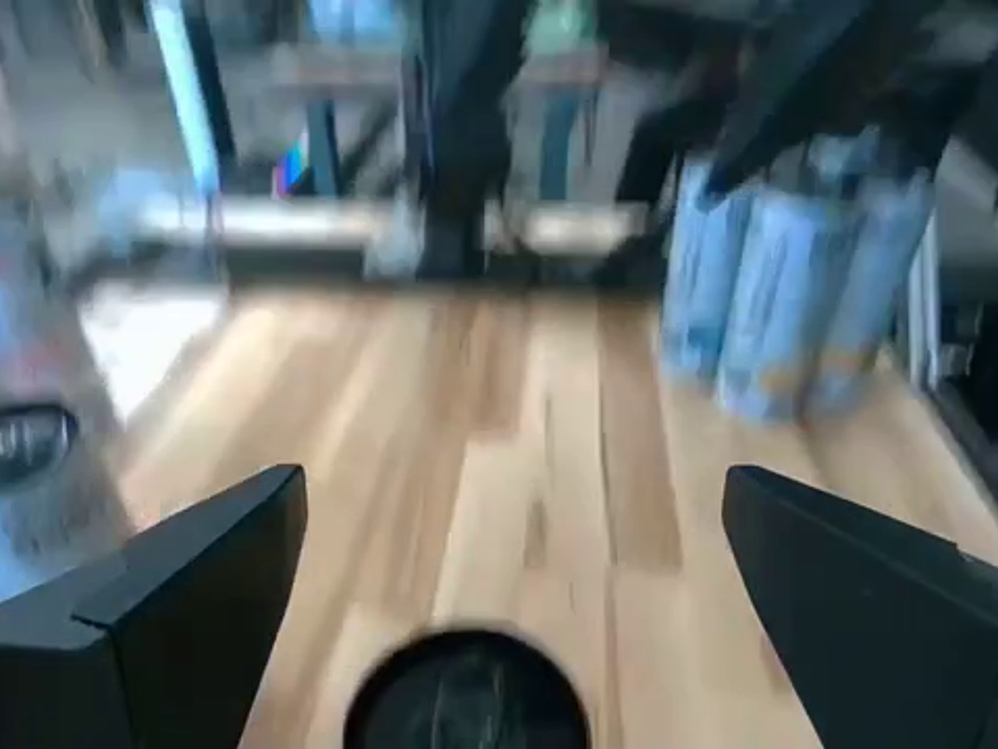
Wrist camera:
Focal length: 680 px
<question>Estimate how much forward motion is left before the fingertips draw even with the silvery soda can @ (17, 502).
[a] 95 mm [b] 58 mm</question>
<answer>[a]</answer>
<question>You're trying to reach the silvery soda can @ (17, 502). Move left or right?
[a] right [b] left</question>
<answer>[b]</answer>
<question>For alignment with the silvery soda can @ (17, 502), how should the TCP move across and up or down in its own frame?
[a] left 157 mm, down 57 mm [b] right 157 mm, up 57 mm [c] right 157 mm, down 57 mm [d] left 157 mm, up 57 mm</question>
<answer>[a]</answer>
